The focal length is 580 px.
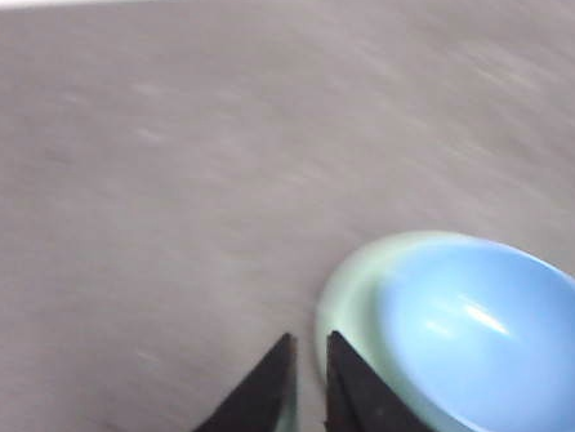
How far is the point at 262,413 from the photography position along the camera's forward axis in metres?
0.09

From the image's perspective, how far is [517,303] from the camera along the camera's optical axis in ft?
1.26

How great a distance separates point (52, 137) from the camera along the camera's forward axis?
0.52 metres

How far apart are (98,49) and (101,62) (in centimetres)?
2.6

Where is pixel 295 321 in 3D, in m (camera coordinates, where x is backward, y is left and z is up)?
(-0.397, -0.006, -0.072)

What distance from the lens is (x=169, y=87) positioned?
589 millimetres

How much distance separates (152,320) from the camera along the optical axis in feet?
1.28

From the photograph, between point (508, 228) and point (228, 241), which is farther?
point (508, 228)

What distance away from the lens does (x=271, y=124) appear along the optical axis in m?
0.56

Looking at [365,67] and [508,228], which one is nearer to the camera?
[508,228]

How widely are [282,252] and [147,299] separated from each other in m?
0.10

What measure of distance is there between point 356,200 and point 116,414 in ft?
0.82

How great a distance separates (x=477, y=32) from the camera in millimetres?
736

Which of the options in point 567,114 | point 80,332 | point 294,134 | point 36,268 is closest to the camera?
point 80,332

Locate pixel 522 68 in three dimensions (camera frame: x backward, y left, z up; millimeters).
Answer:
(-680, -277, 174)

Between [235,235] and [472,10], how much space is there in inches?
20.83

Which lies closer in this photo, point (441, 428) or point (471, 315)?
point (441, 428)

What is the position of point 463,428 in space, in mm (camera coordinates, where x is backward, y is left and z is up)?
(-335, -101, -122)

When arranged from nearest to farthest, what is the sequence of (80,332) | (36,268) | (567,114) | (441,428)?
1. (441,428)
2. (80,332)
3. (36,268)
4. (567,114)

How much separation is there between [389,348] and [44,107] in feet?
1.26

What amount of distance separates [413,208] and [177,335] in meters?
0.22

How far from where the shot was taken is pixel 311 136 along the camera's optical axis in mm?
551

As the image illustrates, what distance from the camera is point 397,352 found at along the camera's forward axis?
14.30 inches
